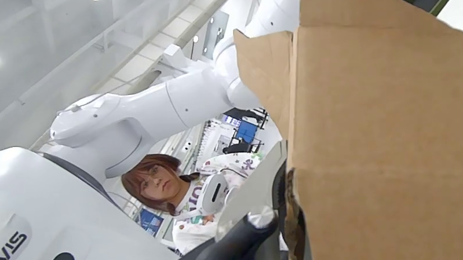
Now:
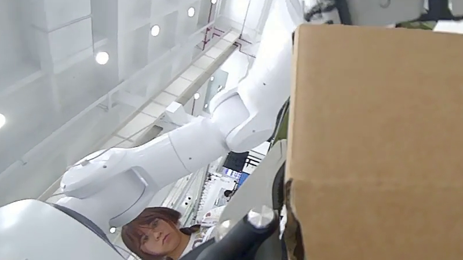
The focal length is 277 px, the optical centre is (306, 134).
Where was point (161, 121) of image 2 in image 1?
[159, 65]
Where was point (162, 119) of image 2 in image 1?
[160, 62]
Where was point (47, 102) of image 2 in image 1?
[41, 40]
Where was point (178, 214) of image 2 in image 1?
[178, 161]
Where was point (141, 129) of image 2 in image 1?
[139, 72]
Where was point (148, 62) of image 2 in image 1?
[144, 0]
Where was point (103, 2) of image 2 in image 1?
out of view
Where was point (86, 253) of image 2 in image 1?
[79, 207]
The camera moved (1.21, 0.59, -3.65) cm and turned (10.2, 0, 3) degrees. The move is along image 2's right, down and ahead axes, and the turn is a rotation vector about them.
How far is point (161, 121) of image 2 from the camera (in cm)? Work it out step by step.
In image 1: (159, 65)
Lens distortion: small
Corrected for the turn = (159, 65) rotated by (-10.2, 0, -3) degrees = (161, 123)
Disparity in y = 123 - 121 = 2 px, too small to triangulate
Depth by eye ≈ 557.5 cm
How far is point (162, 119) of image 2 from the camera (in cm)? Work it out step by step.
In image 1: (160, 62)
Lens distortion: small
Corrected for the turn = (160, 62) rotated by (-10.2, 0, -3) degrees = (162, 120)
Disparity in y = 120 - 119 = 1 px, too small to triangulate
Depth by eye ≈ 561.8 cm
